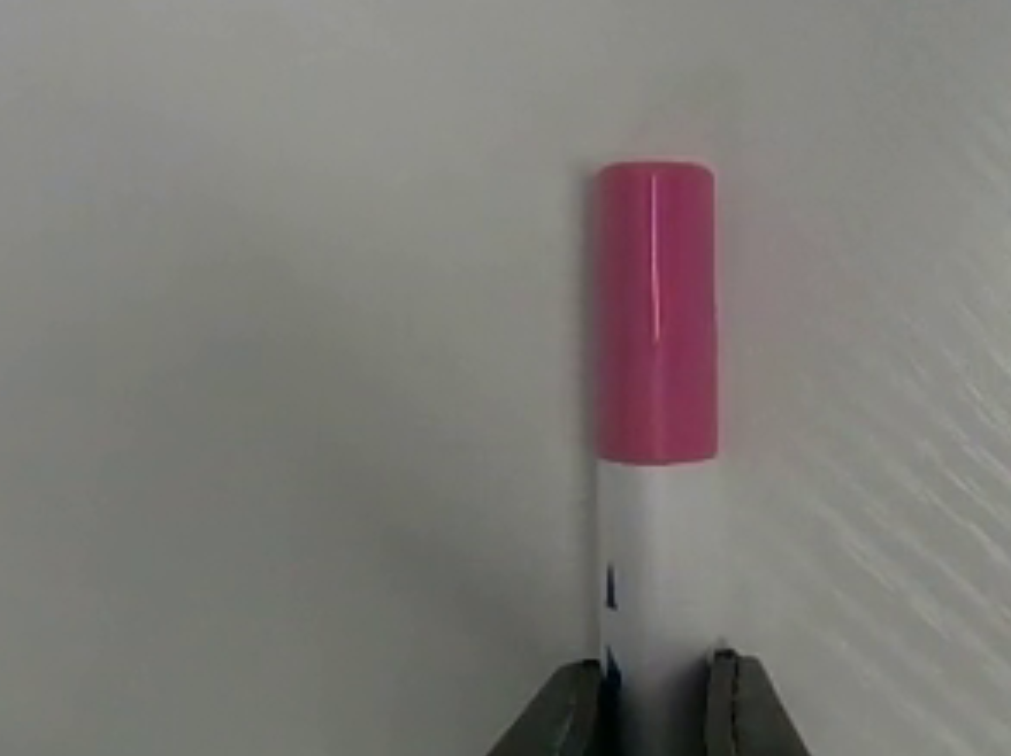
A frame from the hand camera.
How wide should I open the fingers to get around the pink cap in inches? Leave out the unit.
Answer: 0.5
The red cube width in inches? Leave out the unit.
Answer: red cube not visible
